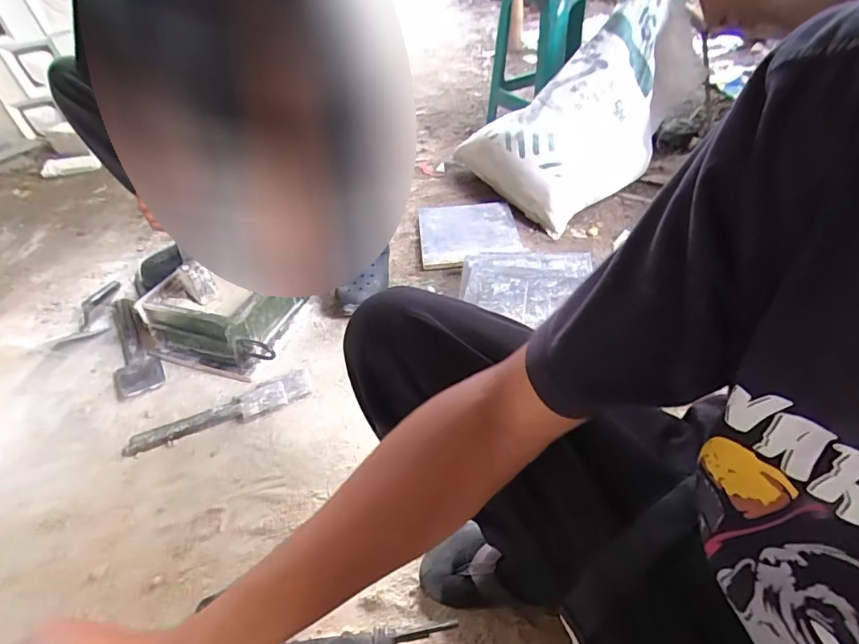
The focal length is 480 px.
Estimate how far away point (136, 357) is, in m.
1.005
